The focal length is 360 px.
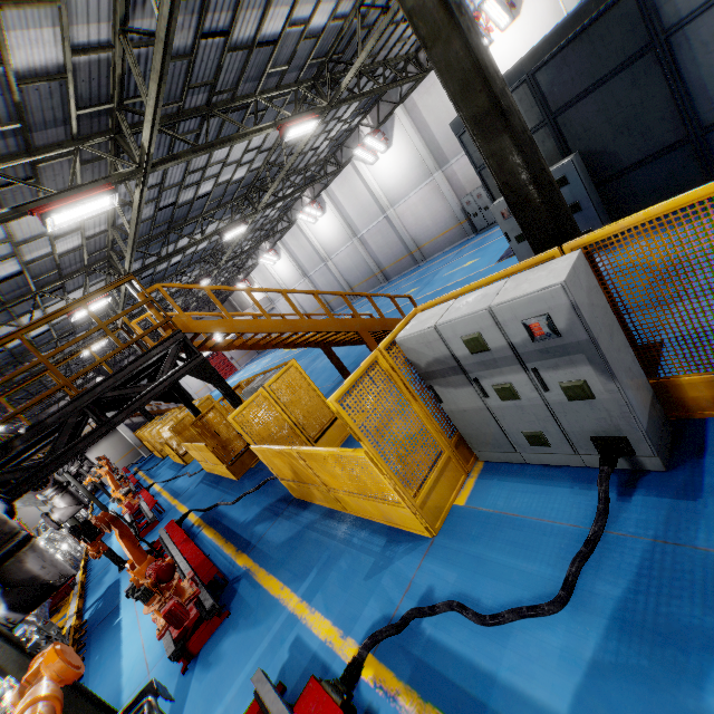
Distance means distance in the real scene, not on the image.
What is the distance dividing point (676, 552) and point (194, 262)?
26723mm

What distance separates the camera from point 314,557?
5598mm

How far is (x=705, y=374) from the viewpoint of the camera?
11.1ft

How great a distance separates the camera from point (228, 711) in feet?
13.9

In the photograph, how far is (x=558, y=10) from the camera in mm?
13633

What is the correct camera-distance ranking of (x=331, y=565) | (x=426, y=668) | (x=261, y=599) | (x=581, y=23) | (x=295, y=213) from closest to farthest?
(x=426, y=668) < (x=331, y=565) < (x=261, y=599) < (x=581, y=23) < (x=295, y=213)

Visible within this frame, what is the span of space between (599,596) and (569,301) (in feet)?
7.97

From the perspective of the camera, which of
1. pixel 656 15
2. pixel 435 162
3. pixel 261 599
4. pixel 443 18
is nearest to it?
pixel 443 18

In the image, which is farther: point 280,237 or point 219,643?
point 280,237

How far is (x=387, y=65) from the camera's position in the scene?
1580cm

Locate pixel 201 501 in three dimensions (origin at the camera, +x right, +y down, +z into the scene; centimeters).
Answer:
(-495, 459, 1134)

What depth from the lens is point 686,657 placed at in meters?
2.36

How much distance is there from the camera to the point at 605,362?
311 centimetres

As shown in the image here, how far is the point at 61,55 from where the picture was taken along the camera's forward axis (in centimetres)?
643

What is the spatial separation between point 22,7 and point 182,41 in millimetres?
3273

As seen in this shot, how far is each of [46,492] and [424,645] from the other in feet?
33.8

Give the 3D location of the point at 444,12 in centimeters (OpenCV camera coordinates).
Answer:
(88, -344, 357)

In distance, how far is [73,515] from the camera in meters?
9.45

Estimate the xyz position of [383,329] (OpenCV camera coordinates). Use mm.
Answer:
(777, -810, 10586)

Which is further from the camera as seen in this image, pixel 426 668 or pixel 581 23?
pixel 581 23

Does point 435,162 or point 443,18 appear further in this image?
point 435,162

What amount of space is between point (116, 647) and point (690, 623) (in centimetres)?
926

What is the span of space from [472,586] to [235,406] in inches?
217
